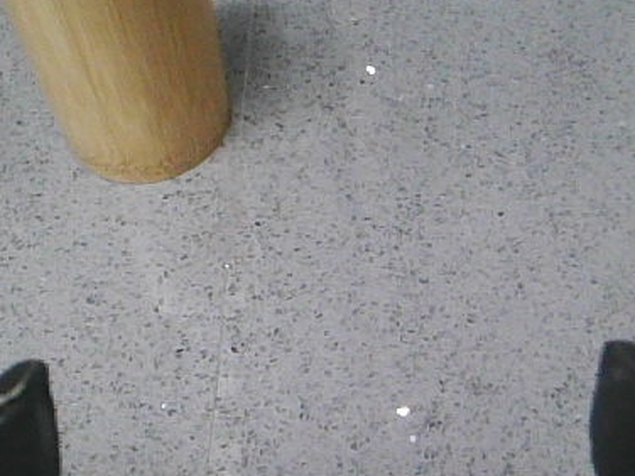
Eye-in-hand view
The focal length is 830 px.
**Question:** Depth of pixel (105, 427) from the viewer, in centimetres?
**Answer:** Approximately 32.2 centimetres.

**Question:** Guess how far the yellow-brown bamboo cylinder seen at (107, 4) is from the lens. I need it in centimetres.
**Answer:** Approximately 29.0 centimetres.

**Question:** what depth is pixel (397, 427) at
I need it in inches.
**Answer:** Approximately 12.5 inches.

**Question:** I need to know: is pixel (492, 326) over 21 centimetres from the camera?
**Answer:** Yes.

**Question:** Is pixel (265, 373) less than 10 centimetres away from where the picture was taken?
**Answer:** No.

